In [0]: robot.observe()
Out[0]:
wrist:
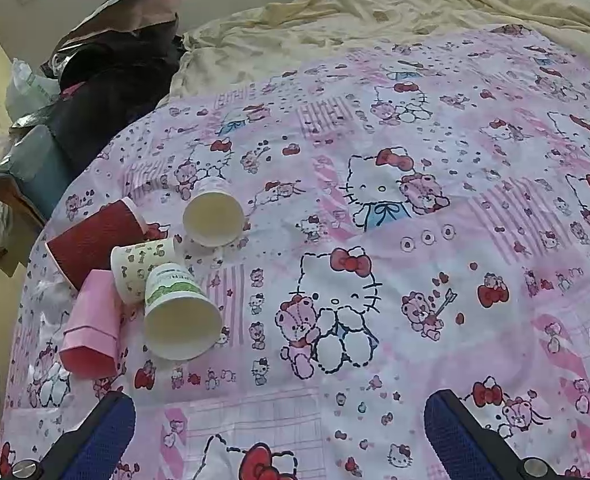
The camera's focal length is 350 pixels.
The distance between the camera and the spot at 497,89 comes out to 48 cm.
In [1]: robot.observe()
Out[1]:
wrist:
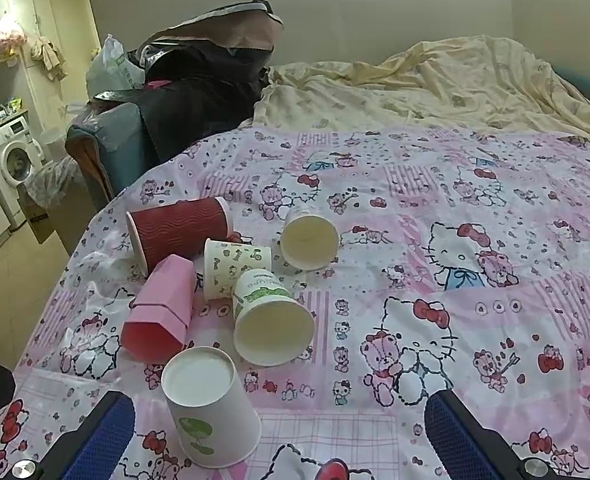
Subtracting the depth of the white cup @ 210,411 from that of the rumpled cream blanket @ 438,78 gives 101 cm.
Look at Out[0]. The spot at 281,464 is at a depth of 22 cm.
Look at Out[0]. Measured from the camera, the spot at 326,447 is 22 cm away.
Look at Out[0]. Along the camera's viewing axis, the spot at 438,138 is 43 cm out.
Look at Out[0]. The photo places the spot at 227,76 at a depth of 96 cm.
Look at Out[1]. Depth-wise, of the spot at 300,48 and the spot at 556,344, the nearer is the spot at 556,344.
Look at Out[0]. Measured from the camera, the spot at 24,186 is 49 cm away.
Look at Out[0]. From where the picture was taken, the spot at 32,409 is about 30 cm away.
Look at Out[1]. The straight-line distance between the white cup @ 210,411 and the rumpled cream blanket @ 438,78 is 140 cm.
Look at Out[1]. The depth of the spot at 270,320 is 30 cm.
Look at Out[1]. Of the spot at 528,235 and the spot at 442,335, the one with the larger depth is the spot at 528,235.
